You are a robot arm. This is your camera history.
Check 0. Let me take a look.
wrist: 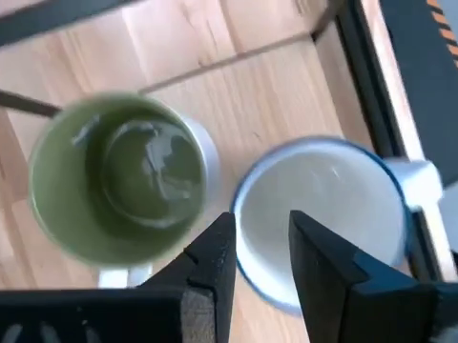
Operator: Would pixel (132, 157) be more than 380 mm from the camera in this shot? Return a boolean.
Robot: false
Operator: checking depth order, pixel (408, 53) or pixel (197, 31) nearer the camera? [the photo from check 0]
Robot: pixel (197, 31)
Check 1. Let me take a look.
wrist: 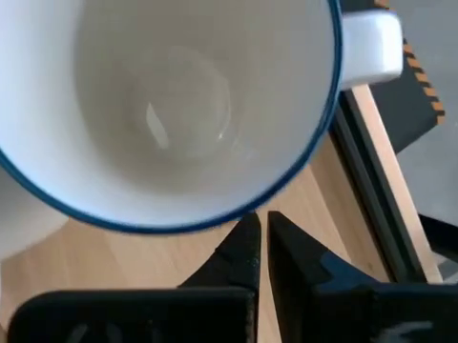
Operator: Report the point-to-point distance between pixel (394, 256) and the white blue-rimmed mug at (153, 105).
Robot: 211 mm
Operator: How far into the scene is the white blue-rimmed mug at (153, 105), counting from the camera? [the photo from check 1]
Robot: 127 mm
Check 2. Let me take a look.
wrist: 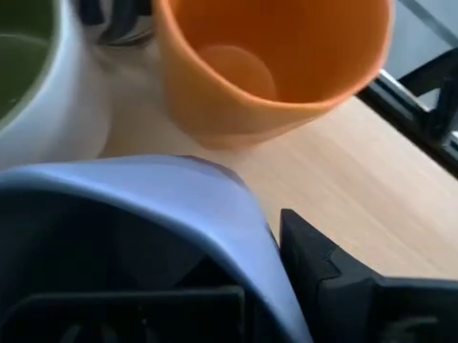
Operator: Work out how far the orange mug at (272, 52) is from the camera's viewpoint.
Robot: 184 mm
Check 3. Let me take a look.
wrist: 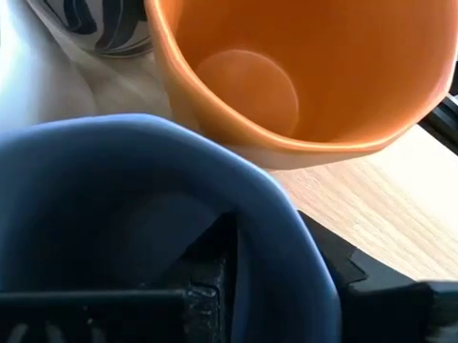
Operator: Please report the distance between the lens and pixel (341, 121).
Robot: 126 mm
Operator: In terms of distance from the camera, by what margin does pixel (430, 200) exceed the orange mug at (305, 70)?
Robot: 32 mm
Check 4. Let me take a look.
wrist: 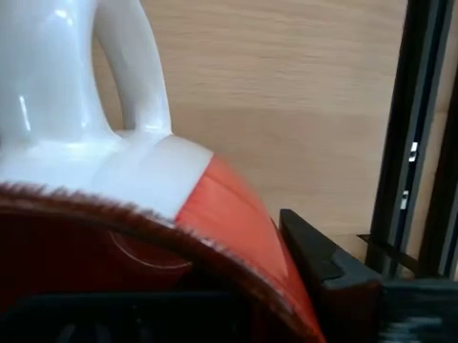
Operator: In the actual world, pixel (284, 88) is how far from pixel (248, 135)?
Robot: 30 mm
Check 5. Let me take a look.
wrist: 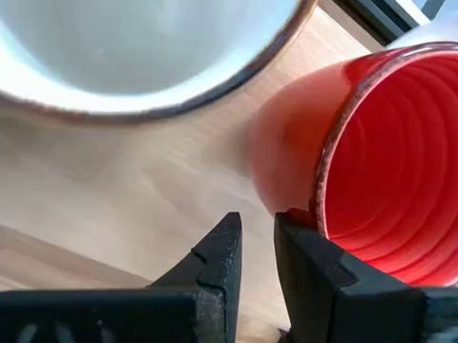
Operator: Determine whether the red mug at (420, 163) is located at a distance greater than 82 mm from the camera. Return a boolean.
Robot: true
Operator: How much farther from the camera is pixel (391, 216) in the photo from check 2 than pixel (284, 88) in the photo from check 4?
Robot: 54 mm
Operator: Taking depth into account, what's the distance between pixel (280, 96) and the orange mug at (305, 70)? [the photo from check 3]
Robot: 20 mm
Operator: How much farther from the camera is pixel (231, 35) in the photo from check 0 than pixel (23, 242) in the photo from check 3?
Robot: 202 mm
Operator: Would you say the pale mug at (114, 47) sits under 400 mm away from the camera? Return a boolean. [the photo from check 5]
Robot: true
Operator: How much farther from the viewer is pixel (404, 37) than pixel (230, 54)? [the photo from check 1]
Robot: 1029 mm
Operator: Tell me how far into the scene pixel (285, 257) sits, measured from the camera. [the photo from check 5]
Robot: 96 mm
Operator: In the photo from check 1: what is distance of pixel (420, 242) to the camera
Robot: 240 mm
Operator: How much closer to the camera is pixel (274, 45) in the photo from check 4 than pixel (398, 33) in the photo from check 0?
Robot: 917 mm
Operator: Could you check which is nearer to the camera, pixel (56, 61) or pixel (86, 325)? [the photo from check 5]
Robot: pixel (86, 325)
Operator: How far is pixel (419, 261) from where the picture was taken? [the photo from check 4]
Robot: 253 mm
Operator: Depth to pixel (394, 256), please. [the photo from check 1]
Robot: 232 mm
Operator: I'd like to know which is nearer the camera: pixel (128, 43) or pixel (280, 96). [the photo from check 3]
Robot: pixel (128, 43)
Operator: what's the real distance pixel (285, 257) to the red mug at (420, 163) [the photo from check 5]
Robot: 96 mm
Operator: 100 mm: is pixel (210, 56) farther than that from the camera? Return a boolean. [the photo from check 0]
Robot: true
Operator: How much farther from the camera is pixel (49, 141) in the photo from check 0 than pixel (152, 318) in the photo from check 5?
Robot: 128 mm
